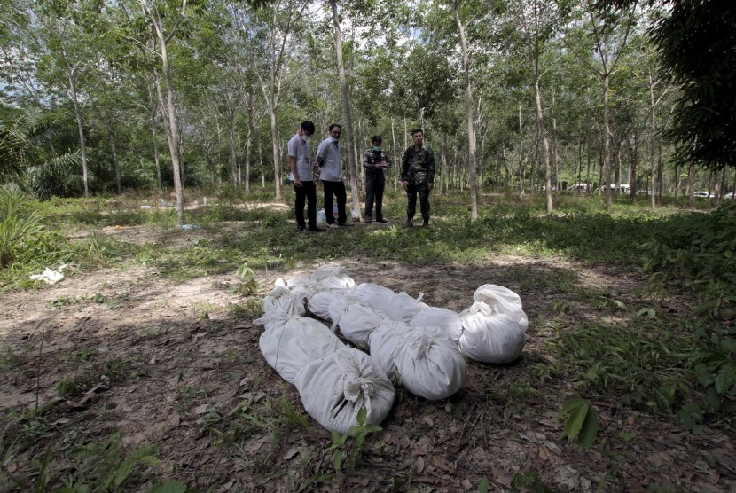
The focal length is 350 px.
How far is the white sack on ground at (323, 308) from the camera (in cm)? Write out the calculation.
Opposite edges: (343, 290), (327, 321)
Physical size ≈ 27.0 cm
Size in the image = √((343 - 327)² + (321 - 290)²) = 35 px
Distance = focal length × physical size / size in the image = 350 × 27.0 / 35 = 270.0 cm
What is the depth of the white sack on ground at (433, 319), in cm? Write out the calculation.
Opposite edges: (414, 316), (461, 334)
Physical size ≈ 32.4 cm
Size in the image = √((461 - 414)² + (334 - 316)²) = 50 px
Distance = focal length × physical size / size in the image = 350 × 32.4 / 50 = 226.8 cm
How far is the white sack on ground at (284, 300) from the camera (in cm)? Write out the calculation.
Opposite edges: (263, 302), (303, 303)
Physical size ≈ 29.9 cm
Size in the image = √((303 - 263)² + (303 - 302)²) = 40 px
Distance = focal length × physical size / size in the image = 350 × 29.9 / 40 = 261.6 cm
